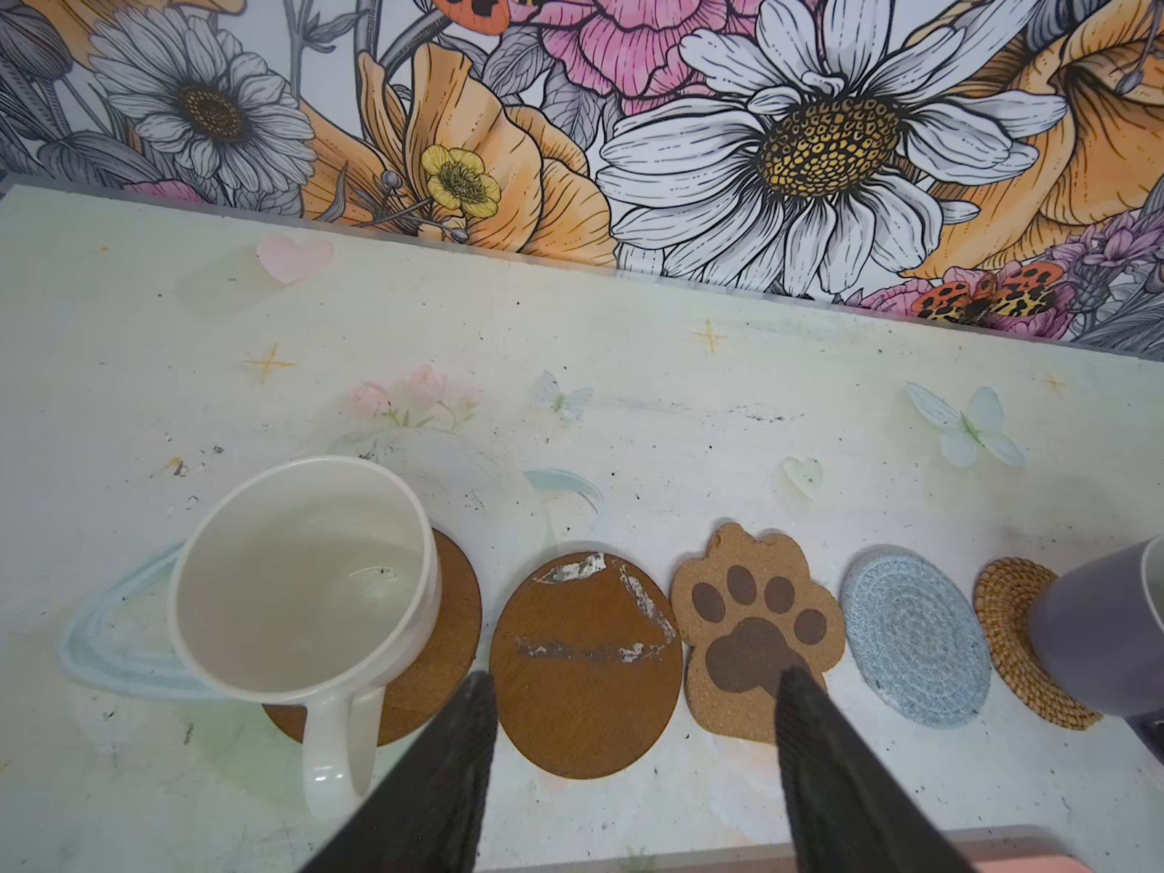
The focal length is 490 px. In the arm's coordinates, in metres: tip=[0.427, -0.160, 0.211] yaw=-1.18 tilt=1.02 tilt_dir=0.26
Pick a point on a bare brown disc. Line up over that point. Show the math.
Bare brown disc: pixel (586, 644)
Going straight down, the gripper lands at: (563, 722)
Offset right in the picture ~ 0.010 m
Offset up in the picture ~ 0.036 m
Picture right, in the arm's axes = (cos(yaw), sin(yaw)) = (cos(-1.18), sin(-1.18)) = (0.381, -0.925)
Picture up, in the arm's axes = (-sin(yaw), cos(yaw)) = (0.925, 0.381)
Move = offset right * picture right + offset up * picture up = 0.010 * (0.381, -0.925) + 0.036 * (0.925, 0.381) = (0.037, 0.004) m
Goal = tip + move = (0.427, -0.160) + (0.037, 0.004) = (0.464, -0.156) m
Length of the move = sqrt(0.037**2 + 0.004**2) = 0.037 m
Lined up before moving (within 0.02 m)? 0.037 >= 0.02, so no
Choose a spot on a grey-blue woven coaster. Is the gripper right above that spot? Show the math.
Grey-blue woven coaster: pixel (916, 638)
Going straight down, the gripper lands at: (563, 722)
Offset right in the picture ~ 0.231 m
Offset up in the picture ~ 0.046 m
Picture right, in the arm's axes = (cos(yaw), sin(yaw)) = (cos(-1.18), sin(-1.18)) = (0.381, -0.925)
Picture up, in the arm's axes = (-sin(yaw), cos(yaw)) = (0.925, 0.381)
Move = offset right * picture right + offset up * picture up = 0.231 * (0.381, -0.925) + 0.046 * (0.925, 0.381) = (0.131, -0.196) m
Goal = tip + move = (0.427, -0.160) + (0.131, -0.196) = (0.558, -0.356) m
Length of the move = sqrt(0.131**2 + (-0.196)**2) = 0.236 m
Lined up (within 0.02 m)? 0.236 >= 0.02, so no
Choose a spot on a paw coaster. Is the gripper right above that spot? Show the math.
Paw coaster: pixel (761, 623)
Going straight down, the gripper lands at: (563, 722)
Offset right in the picture ~ 0.121 m
Offset up in the picture ~ 0.052 m
Picture right, in the arm's axes = (cos(yaw), sin(yaw)) = (cos(-1.18), sin(-1.18)) = (0.381, -0.925)
Picture up, in the arm's axes = (-sin(yaw), cos(yaw)) = (0.925, 0.381)
Move = offset right * picture right + offset up * picture up = 0.121 * (0.381, -0.925) + 0.052 * (0.925, 0.381) = (0.094, -0.092) m
Goal = tip + move = (0.427, -0.160) + (0.094, -0.092) = (0.521, -0.252) m
Length of the move = sqrt(0.094**2 + (-0.092)**2) = 0.132 m
Lined up (within 0.02 m)? 0.132 >= 0.02, so no
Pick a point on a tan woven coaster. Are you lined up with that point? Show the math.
Tan woven coaster: pixel (1013, 580)
Going straight down, the gripper lands at: (563, 722)
Offset right in the picture ~ 0.334 m
Offset up in the picture ~ 0.088 m
Picture right, in the arm's axes = (cos(yaw), sin(yaw)) = (cos(-1.18), sin(-1.18)) = (0.381, -0.925)
Picture up, in the arm's axes = (-sin(yaw), cos(yaw)) = (0.925, 0.381)
Move = offset right * picture right + offset up * picture up = 0.334 * (0.381, -0.925) + 0.088 * (0.925, 0.381) = (0.209, -0.275) m
Goal = tip + move = (0.427, -0.160) + (0.209, -0.275) = (0.636, -0.435) m
Length of the move = sqrt(0.209**2 + (-0.275)**2) = 0.345 m
Lined up (within 0.02 m)? 0.345 >= 0.02, so no
